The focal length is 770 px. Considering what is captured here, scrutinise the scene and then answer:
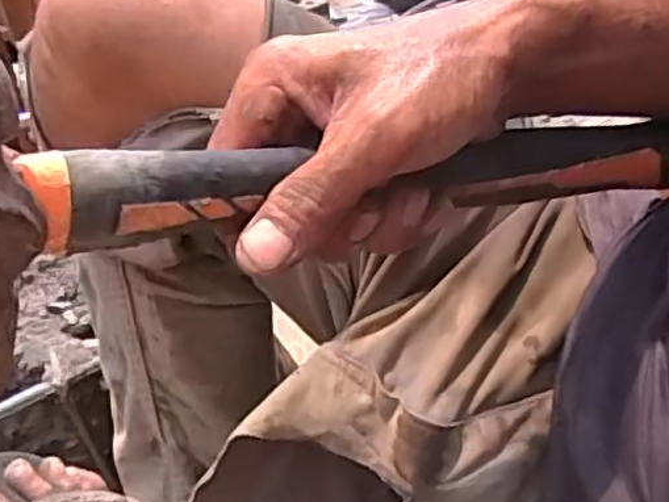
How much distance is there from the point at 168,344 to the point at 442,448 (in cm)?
16.5

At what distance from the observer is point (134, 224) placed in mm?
244

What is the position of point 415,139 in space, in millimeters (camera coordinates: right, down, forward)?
(28, -38, 258)

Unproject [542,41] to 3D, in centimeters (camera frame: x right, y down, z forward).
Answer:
(8.1, -8.2, 29.4)

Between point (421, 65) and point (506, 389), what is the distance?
0.680ft

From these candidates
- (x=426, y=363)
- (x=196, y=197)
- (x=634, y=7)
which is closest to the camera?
(x=196, y=197)

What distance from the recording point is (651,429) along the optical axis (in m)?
0.335

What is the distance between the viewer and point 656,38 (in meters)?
0.328

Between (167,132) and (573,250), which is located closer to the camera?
(167,132)

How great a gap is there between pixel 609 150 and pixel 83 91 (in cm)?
25.7

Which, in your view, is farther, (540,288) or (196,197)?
(540,288)

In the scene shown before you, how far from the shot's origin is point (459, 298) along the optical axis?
0.422 m

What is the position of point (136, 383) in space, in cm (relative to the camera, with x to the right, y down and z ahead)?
(-12.3, 8.2, 49.2)

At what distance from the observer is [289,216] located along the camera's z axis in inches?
10.06

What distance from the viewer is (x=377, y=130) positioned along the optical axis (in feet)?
0.827

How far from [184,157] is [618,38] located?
191 millimetres

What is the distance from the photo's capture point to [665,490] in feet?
1.027

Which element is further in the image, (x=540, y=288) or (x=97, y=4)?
(x=540, y=288)

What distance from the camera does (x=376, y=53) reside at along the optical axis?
27.0cm

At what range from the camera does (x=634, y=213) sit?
44.9 cm

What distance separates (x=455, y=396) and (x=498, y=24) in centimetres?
19.8

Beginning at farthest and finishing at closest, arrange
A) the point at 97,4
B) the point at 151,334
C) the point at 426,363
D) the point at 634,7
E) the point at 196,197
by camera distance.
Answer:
the point at 151,334 → the point at 426,363 → the point at 97,4 → the point at 634,7 → the point at 196,197

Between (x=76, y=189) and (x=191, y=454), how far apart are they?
0.304 meters
